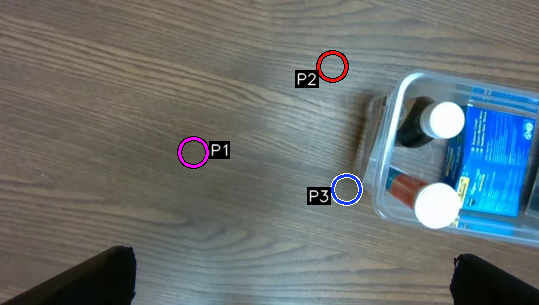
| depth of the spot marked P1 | 0.367 metres |
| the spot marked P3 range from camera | 0.373 metres |
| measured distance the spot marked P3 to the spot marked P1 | 0.174 metres |
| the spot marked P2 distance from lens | 0.362 metres |
